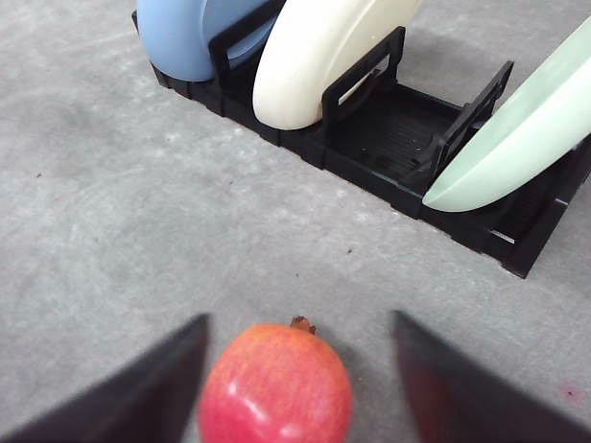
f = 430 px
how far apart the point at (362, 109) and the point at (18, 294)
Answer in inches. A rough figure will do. 12 in.
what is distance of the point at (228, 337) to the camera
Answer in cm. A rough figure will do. 29 cm.
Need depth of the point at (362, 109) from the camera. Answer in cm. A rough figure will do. 39 cm.
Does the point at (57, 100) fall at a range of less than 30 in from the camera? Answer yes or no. Yes.
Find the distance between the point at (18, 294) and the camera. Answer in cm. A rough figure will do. 33 cm.
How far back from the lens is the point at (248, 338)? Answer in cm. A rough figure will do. 22 cm.
